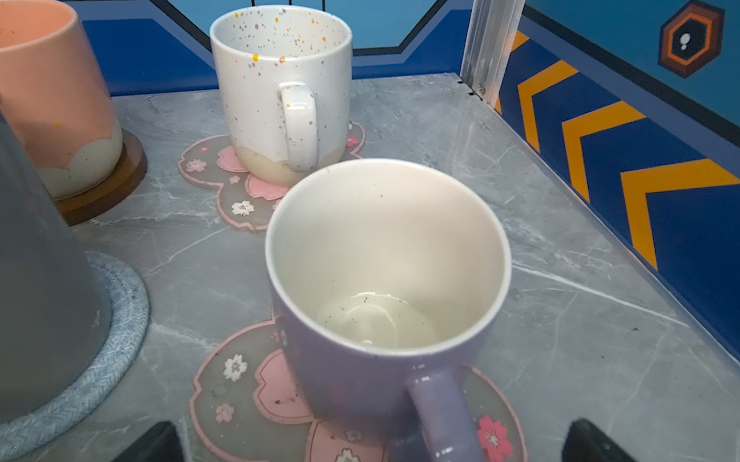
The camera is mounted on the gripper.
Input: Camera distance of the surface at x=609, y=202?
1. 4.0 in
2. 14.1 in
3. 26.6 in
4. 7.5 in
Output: 2
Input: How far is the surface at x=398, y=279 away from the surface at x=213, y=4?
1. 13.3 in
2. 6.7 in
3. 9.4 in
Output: 1
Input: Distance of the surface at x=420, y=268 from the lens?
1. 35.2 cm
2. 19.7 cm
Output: 2
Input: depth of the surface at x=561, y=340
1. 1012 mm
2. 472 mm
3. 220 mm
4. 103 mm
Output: 3
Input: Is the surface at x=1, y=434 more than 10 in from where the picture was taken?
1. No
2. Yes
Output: 1
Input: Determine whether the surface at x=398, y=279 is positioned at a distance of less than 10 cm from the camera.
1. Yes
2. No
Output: 2
